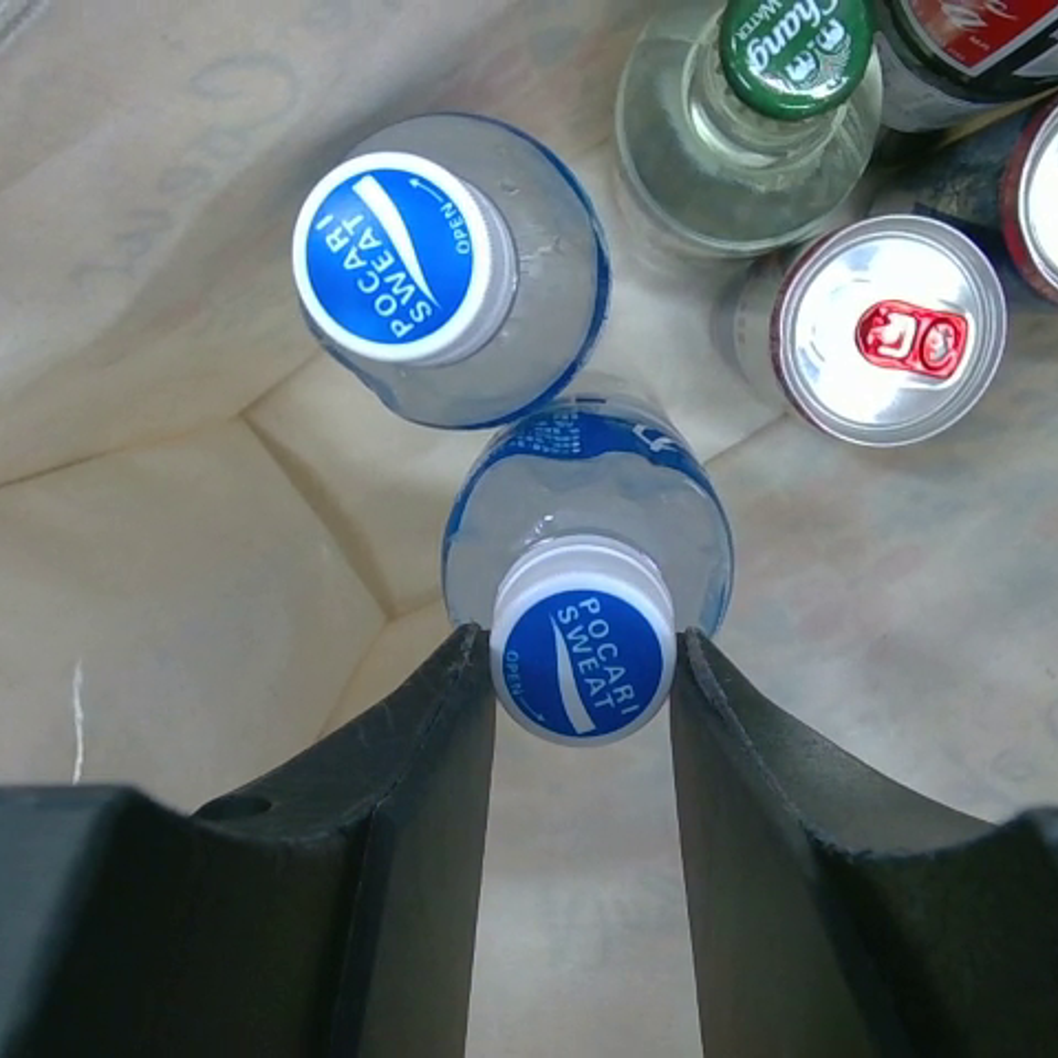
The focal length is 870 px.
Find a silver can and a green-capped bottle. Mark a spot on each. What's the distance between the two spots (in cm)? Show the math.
Silver can: pixel (869, 331), depth ≈ 19.6 cm
Green-capped bottle: pixel (752, 98), depth ≈ 15.7 cm
Gap across the image ≈ 4.7 cm
Depth gap = 19.6 - 15.7 = 3.9 cm
Straight-line distance = √(gap across the image² + depth gap²) = √(4.7² + 3.9²) = 6.1 cm
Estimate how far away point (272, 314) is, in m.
0.242
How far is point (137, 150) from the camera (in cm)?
14.0
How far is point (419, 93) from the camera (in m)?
0.181
